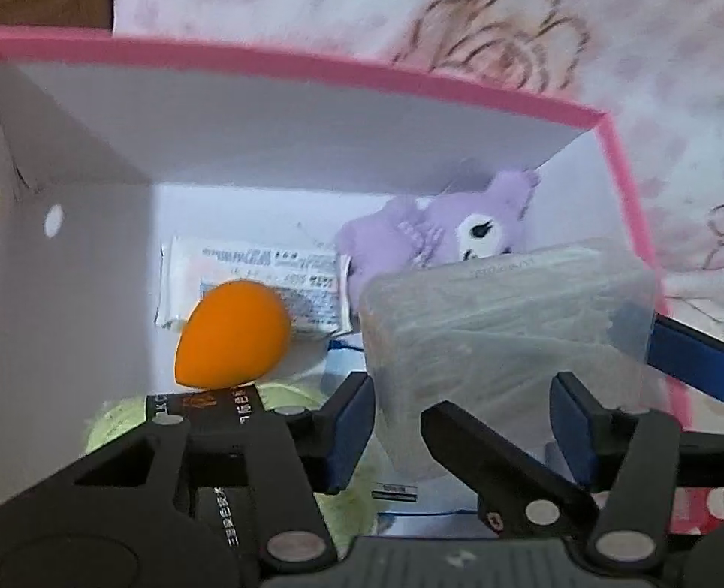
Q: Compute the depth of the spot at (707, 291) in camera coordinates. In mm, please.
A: Somewhere near 357 mm.
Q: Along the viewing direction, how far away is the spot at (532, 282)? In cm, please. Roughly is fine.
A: 16 cm or so.
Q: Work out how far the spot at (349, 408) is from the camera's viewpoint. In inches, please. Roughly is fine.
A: Roughly 5 in from the viewpoint.
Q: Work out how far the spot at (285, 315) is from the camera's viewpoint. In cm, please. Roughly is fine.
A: Its depth is about 22 cm.
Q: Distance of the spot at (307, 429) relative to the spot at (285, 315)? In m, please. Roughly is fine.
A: 0.12 m
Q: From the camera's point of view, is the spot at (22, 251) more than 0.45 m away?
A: No.
